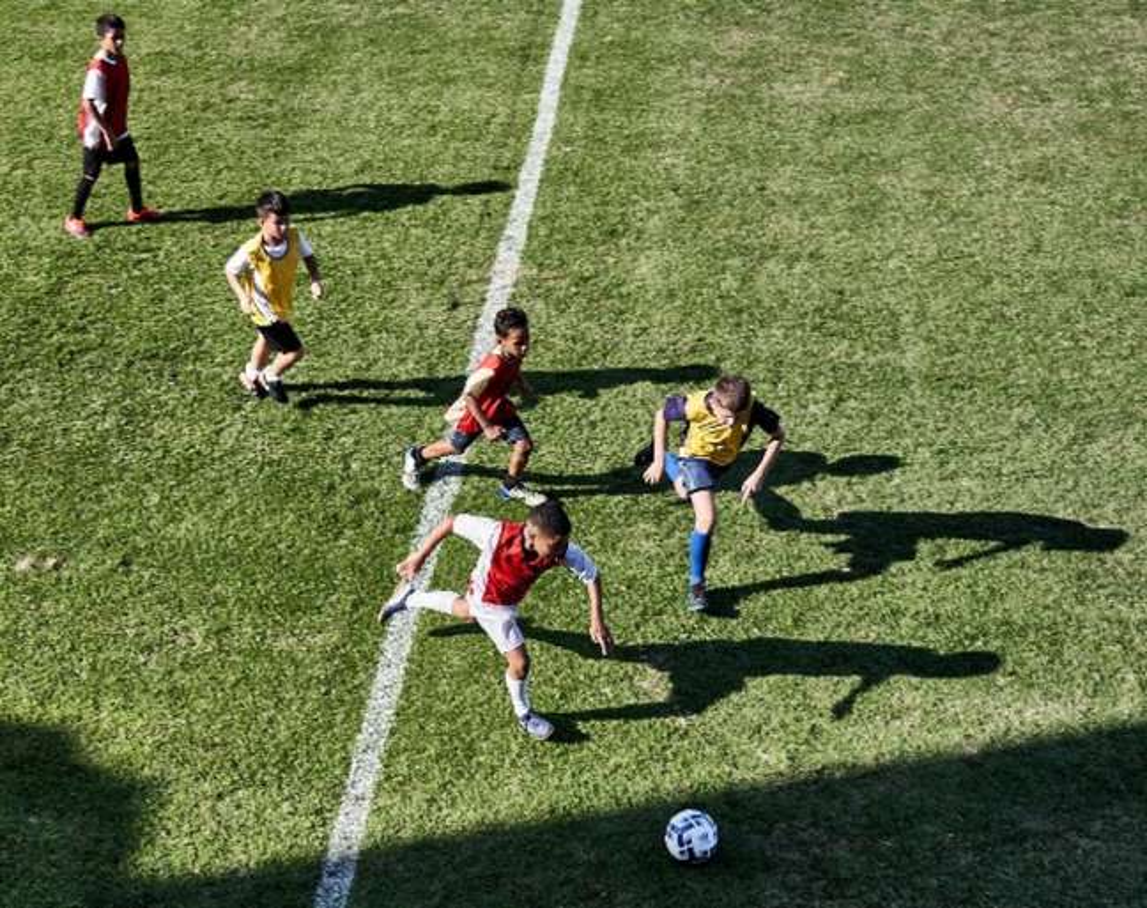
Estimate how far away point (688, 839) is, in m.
15.56
